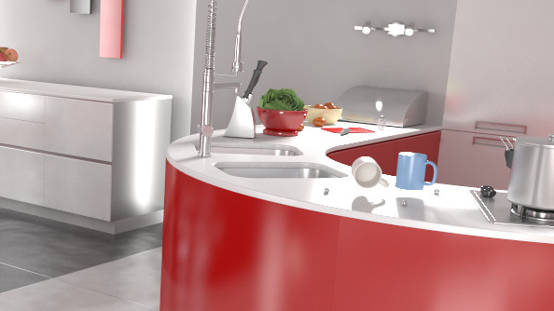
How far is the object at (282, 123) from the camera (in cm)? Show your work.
Edge pixels: (256, 112), (306, 115)
Physical size ≈ 22.3 cm
Size in pixels = √((306 - 256)² + (115 - 112)²) = 50 px
Focal length ≈ 830 px
Distance = focal length · physical size / size in pixels = 830 · 22.3 / 50 = 370.2 cm
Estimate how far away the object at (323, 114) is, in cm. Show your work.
Edge pixels: (306, 115), (341, 114)
Physical size ≈ 18.2 cm
Size in pixels = √((341 - 306)² + (115 - 114)²) = 35 px
Distance = focal length · physical size / size in pixels = 830 · 18.2 / 35 = 431.6 cm
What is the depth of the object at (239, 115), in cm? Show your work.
Edge pixels: (236, 95), (236, 137)
Physical size ≈ 18.2 cm
Size in pixels = 137 - 95 = 42 px
Distance = focal length · physical size / size in pixels = 830 · 18.2 / 42 = 359.7 cm
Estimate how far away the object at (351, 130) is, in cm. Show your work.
Edge pixels: (322, 129), (373, 130)
Physical size ≈ 24.3 cm
Size in pixels = √((373 - 322)² + (130 - 129)²) = 51 px
Distance = focal length · physical size / size in pixels = 830 · 24.3 / 51 = 395.5 cm
